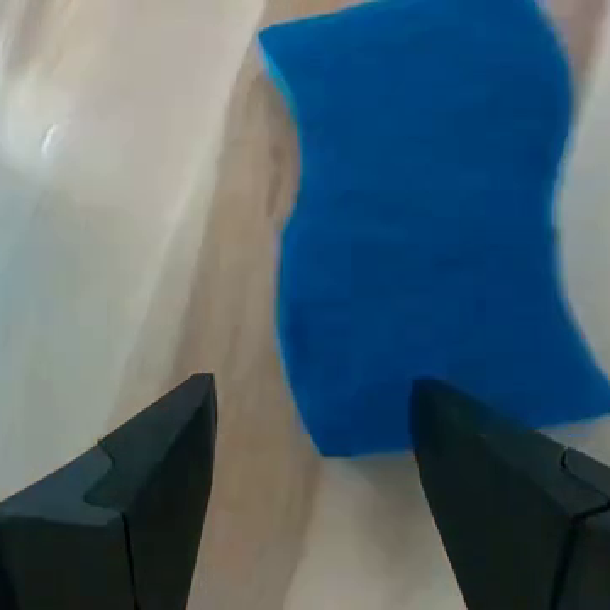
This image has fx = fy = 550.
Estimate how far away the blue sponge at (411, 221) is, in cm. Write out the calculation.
Actual span ≈ 6.3 cm
Endpoints: (284, 242), (551, 198)
Span in the image = √((551 - 284)² + (242 - 198)²) = 271 px
Depth = focal length · actual span / span in the image = 550 · 6.3 / 271 = 12.8 cm
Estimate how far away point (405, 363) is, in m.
0.124
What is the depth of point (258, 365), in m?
0.142
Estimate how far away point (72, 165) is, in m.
0.159
